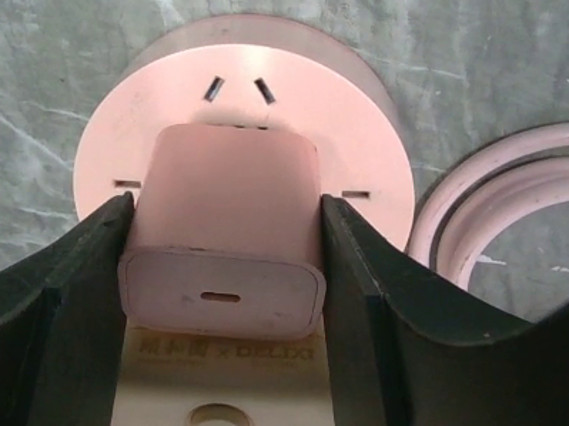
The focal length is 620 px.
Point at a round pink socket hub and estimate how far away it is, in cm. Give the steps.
Pixel: (244, 70)
Edges: (97, 109), (399, 138)
Size in pixels = sqrt((399 - 97)^2 + (138 - 109)^2) = 303 px
Physical size ≈ 8.3 cm
Distance = focal length * physical size / size in pixels = 620 * 8.3 / 303 = 17.0 cm
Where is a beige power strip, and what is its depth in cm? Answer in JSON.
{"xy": [223, 399], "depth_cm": 13.1}
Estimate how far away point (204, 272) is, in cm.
12.5
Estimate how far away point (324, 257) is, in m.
0.129
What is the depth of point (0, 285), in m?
0.090
